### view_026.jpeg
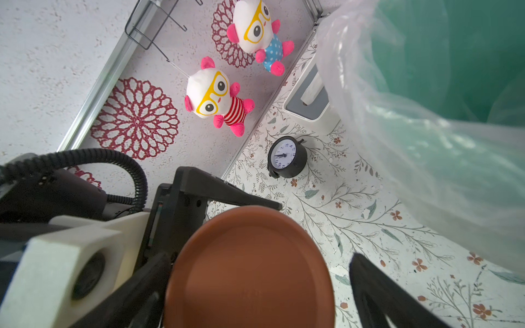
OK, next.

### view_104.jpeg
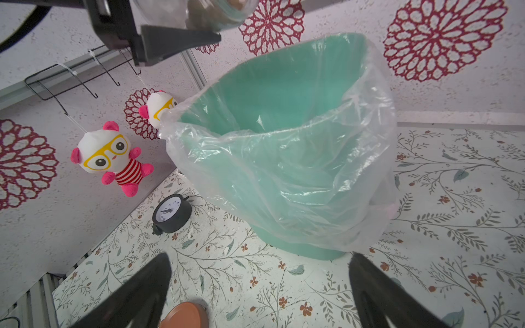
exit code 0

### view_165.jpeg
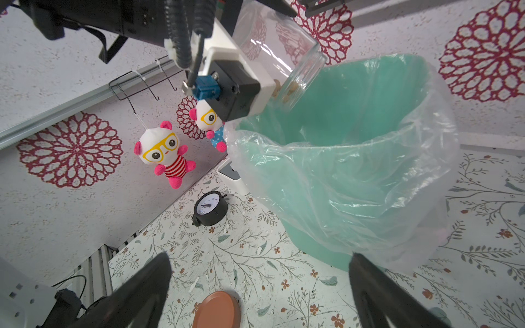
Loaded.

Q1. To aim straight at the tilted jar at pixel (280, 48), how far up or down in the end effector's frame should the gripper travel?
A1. 3.9 inches up

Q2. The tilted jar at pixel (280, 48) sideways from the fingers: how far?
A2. 0.7 inches right

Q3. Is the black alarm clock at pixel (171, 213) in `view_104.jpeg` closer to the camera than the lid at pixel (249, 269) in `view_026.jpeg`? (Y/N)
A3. N

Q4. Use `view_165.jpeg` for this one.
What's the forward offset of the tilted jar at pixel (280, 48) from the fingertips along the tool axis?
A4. ~6.0 inches

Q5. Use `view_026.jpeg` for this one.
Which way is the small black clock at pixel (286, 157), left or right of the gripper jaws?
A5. right

